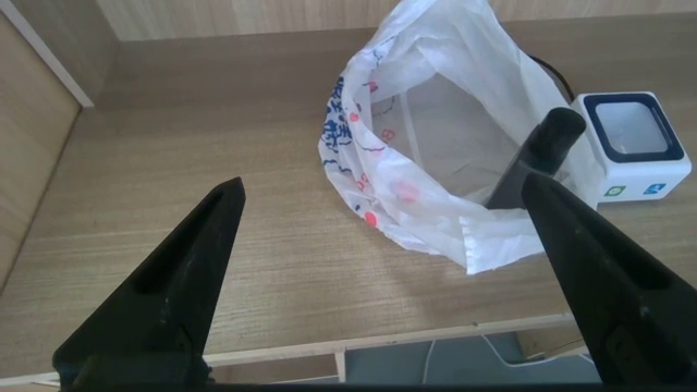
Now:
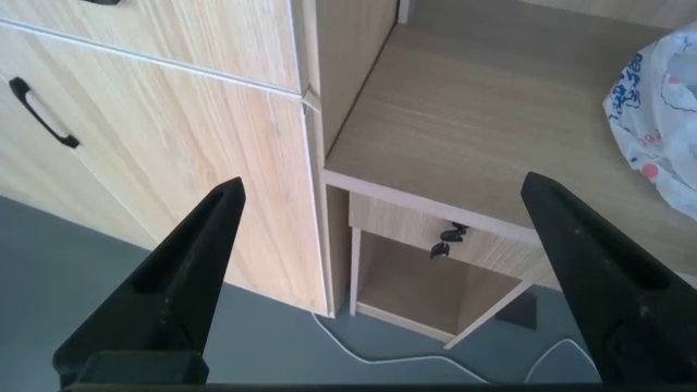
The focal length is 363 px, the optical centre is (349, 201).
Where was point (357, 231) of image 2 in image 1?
hidden
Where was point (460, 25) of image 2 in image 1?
[162, 85]
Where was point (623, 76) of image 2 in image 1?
[329, 110]
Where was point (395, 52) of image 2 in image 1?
[80, 151]
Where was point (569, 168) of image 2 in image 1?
[297, 241]
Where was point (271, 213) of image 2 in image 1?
out of view
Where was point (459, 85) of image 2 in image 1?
[162, 172]
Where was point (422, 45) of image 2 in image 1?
[115, 128]
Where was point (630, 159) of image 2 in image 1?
[354, 208]
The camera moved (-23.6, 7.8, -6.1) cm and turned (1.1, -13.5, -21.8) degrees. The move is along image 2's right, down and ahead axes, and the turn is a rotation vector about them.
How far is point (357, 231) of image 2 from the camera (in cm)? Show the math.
In image 1: hidden, so can't triangulate
Estimated depth ~ 55.3 cm
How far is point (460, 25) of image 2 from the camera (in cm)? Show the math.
In image 1: (162, 85)
Lens distortion: small
With the camera's turn undone = (162, 85) rotated by (-1.1, 13.5, 21.8) degrees = (308, 59)
Shift in x = 308 - 460 = -152 px
Pixels from centre = 308 - 349 = -41 px
Depth = (focal length * move right - pixels from centre * move ahead) / shift = (363 * (-23.6) - (-41) * (-6.1)) / (-152) = (-8566.8 - 250.1) / (-152) = -8816.9 / (-152) = 58.0 cm
